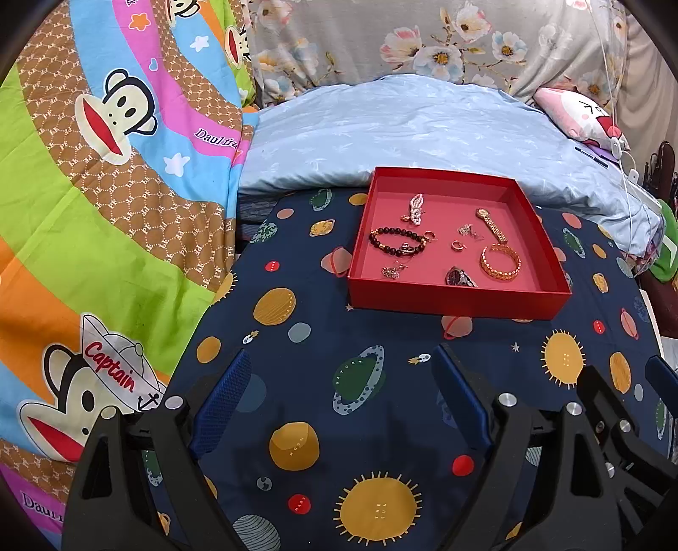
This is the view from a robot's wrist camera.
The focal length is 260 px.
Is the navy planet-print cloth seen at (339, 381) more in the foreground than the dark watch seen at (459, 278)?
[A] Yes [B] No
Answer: A
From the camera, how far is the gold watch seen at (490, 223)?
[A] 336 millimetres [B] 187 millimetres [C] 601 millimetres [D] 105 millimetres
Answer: A
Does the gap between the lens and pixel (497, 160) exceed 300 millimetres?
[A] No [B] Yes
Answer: B
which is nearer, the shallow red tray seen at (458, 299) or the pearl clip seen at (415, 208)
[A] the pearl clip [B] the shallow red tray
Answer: B
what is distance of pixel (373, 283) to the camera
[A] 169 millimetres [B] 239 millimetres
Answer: B
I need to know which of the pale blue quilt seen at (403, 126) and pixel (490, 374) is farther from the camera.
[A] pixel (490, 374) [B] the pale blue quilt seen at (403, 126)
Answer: B
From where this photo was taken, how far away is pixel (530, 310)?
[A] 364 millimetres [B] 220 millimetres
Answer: B
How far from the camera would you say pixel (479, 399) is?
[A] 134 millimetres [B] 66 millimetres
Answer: B
